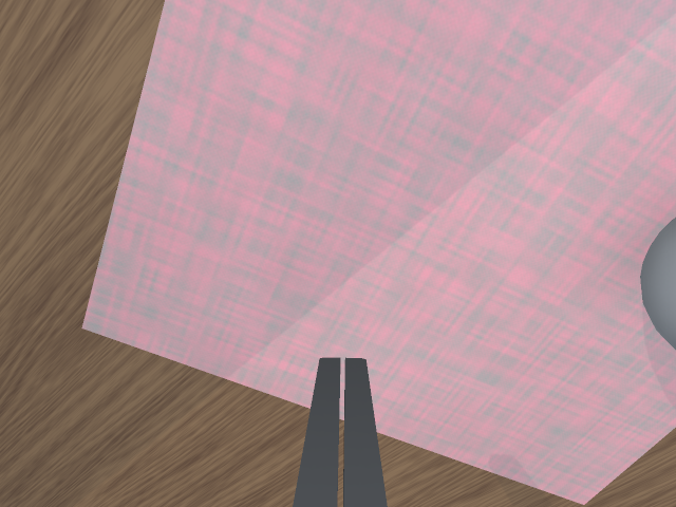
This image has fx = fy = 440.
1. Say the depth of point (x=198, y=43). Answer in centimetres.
12.7cm
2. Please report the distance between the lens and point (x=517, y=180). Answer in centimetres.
14.4cm
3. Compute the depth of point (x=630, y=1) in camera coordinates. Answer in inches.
4.8in
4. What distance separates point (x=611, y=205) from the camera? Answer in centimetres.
14.8cm
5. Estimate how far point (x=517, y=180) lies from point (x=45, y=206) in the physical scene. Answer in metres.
0.159m
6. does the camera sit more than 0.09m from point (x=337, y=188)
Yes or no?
Yes
